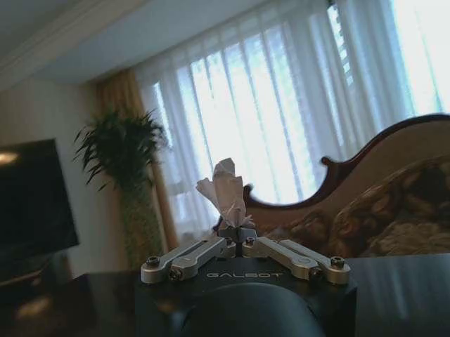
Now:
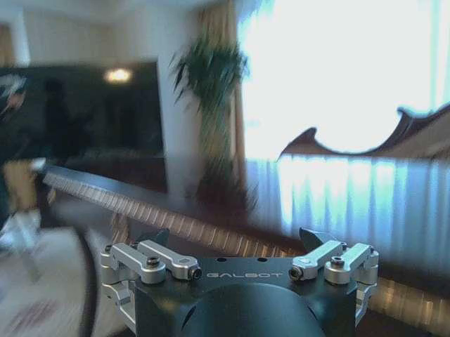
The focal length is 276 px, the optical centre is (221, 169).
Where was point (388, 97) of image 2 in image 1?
[302, 145]
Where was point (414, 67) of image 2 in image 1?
[316, 117]
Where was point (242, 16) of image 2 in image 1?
[145, 85]
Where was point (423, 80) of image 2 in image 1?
[326, 127]
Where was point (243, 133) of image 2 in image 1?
[168, 201]
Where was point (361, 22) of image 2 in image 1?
[261, 83]
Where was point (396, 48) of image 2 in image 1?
[297, 103]
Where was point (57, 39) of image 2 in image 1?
out of view
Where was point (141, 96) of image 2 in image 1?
[39, 184]
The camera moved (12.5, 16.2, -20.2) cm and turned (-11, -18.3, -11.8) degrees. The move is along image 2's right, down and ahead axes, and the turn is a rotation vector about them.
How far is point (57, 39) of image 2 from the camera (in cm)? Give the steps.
Same point in image 1: out of view, so can't triangulate
Depth by eye ≈ 296.7 cm
